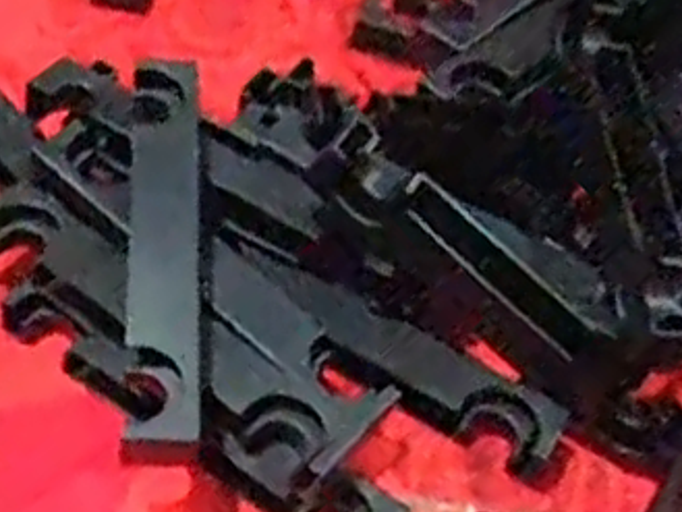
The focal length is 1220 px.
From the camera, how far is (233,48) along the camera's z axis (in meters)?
0.70

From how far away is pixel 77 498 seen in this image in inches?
19.68

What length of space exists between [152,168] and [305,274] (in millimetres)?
85

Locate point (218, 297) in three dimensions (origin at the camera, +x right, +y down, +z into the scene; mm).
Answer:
(-53, 18, 520)

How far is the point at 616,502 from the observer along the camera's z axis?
542 millimetres

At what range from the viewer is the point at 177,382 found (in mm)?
470

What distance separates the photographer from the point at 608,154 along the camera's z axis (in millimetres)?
598

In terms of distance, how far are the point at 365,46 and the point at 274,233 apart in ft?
0.68

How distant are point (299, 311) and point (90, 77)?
0.16m

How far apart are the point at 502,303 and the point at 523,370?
3.1cm

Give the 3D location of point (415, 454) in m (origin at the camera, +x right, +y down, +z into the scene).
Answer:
(0.031, 0.087, 0.540)

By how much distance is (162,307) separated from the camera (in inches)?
19.05

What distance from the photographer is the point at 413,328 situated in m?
0.55

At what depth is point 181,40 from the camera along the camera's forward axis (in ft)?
2.30

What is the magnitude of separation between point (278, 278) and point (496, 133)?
14.6 centimetres

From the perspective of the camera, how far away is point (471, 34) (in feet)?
2.17

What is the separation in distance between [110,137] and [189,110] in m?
0.04

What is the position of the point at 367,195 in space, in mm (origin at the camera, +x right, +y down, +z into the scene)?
(11, -26, 530)
